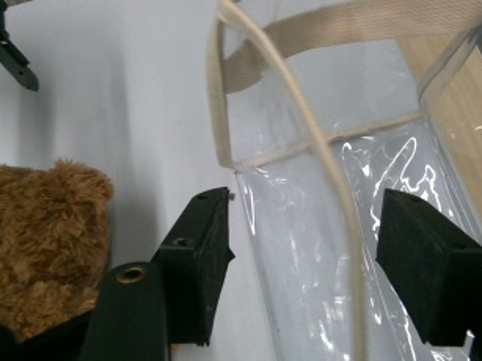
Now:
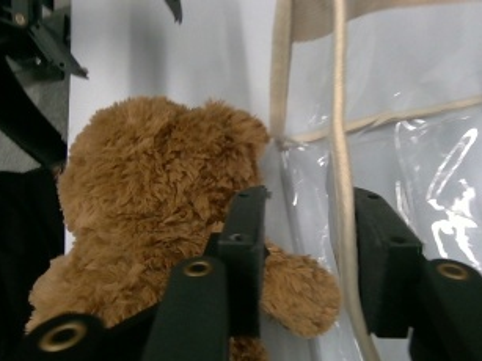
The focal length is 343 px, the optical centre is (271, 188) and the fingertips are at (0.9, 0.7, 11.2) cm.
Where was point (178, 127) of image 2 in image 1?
out of view
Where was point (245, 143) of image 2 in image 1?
[82, 201]
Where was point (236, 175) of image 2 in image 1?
[64, 234]
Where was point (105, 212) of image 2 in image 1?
out of view
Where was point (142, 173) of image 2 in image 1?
out of view
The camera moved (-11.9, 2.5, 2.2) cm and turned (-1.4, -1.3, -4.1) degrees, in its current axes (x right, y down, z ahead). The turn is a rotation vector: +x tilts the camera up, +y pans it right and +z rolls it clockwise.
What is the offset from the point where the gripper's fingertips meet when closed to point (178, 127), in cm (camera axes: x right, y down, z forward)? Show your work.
Same point in image 1: out of view, so can't triangulate
Estimated depth ≈ 20.8 cm
Right of the camera = (x - centre x) × depth / focal length = (178 - 271) × 20.8 / 343 = -5.6 cm
Down from the camera = (y - centre y) × depth / focal length = (127 - 188) × 20.8 / 343 = -3.7 cm
Offset = (right, down, depth) - fingertips = (-5.6, -3.7, 20.8) - (0.9, 0.7, 11.2) = (-6.5, -4.4, 9.6) cm
Would closing now pinch that exact spot? no
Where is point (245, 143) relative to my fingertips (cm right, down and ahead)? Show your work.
Same point in image 1: (82, 201)
Lens distortion: small
Without the rotation = (82, 201) rotated by (1.4, 1.3, 4.1) degrees = (92, 179)
Disparity in x = 92 - 245 = -153 px
Pixels from centre = 92 - 271 = -179 px
Depth = (focal length × move right - pixels from centre × move ahead) / disparity = (343 × (-11.9) - (-179) × 2.2) / (-153) = (-4081.7 - (-393.8)) / (-153) = -3687.9 / (-153) = 24.1 cm
Right of the camera = (x - centre x) × depth / focal length = (245 - 271) × 24.1 / 343 = -1.8 cm
Down from the camera = (y - centre y) × depth / focal length = (143 - 188) × 24.1 / 343 = -3.2 cm
Offset = (right, down, depth) - fingertips = (-1.8, -3.2, 24.1) - (0.9, 0.7, 11.2) = (-2.7, -3.9, 12.9) cm
Would closing now pinch that exact spot? no
